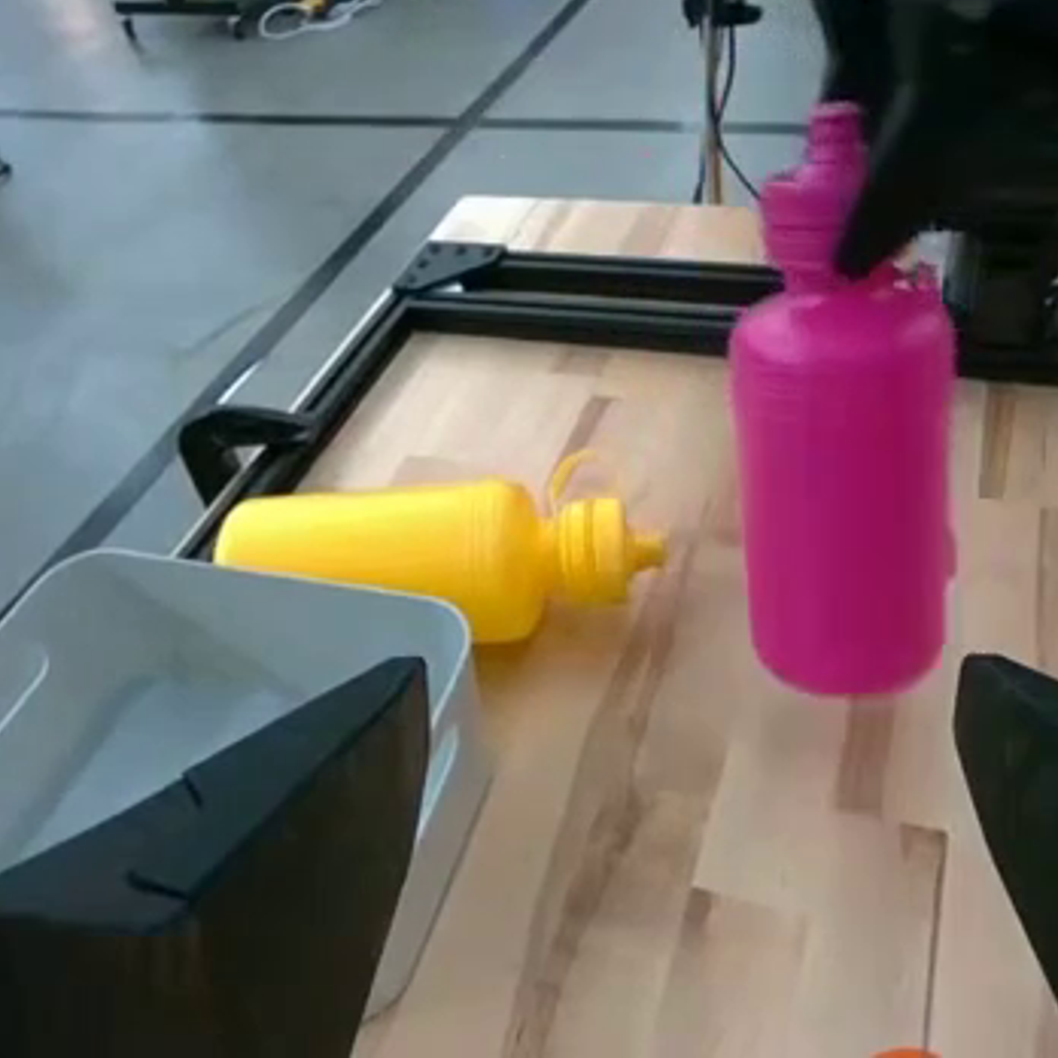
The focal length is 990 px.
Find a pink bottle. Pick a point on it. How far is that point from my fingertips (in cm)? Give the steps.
Where the fingertips would meet: pixel (702, 693), depth ~ 11.0 cm
Pink bottle: pixel (840, 345), depth ~ 30.5 cm
Forward = object depth - fingertip depth = 30.5 - 11.0 = 19.5 cm
Right of the fingertips ~ 6.1 cm
Down from the fingertips ~ -7.3 cm
Straight-line distance = sqrt(forward**2 + right**2 + down**2) = sqrt(19.5**2 + 6.1**2 + (-7.3)**2) = 21.7 cm
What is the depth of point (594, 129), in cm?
298.7
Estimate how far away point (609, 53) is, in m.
3.400
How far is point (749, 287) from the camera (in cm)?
61.6
